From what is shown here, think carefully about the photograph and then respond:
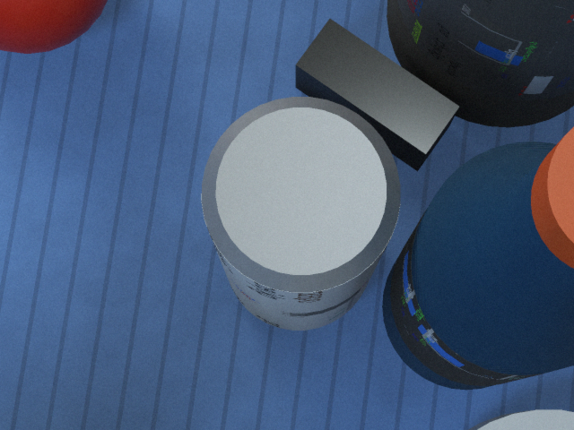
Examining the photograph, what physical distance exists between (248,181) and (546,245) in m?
0.105

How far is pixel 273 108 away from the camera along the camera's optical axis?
34.5 cm

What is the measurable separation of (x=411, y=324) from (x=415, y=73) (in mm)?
119

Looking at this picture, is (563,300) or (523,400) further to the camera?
(523,400)

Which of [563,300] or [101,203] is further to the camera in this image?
[101,203]

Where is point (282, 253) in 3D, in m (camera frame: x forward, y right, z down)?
(0.337, -0.001, 0.010)

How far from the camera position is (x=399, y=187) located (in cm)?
34.4

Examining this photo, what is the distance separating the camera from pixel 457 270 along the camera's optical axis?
0.314 meters

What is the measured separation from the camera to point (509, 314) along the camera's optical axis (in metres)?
0.305

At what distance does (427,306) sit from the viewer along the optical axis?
1.115 feet

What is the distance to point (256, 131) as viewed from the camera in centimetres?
34.2

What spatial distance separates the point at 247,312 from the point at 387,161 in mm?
141

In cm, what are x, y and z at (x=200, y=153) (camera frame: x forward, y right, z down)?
(47.9, -3.2, -2.3)

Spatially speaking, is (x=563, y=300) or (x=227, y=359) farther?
(x=227, y=359)

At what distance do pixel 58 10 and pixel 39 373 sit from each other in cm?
12.9

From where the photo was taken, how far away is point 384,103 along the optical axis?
451 mm

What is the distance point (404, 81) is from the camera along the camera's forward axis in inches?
17.79
